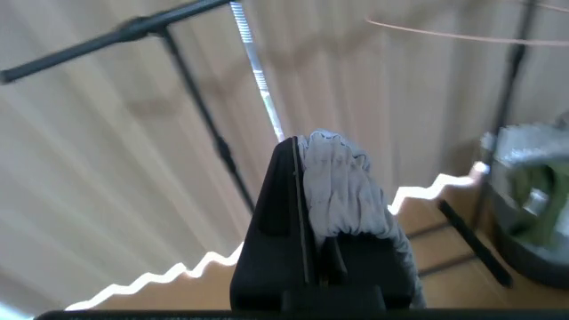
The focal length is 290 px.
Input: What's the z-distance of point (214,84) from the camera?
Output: It's roughly 87.3 cm from the lens.
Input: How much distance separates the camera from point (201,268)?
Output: I'd say 141.4 cm.
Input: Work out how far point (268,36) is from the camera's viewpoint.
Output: Roughly 78.2 cm from the viewpoint.
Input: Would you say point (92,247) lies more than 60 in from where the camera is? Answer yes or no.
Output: No.
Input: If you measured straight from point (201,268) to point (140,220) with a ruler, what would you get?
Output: Close to 43.9 cm.
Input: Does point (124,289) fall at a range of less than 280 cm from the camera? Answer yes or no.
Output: Yes.
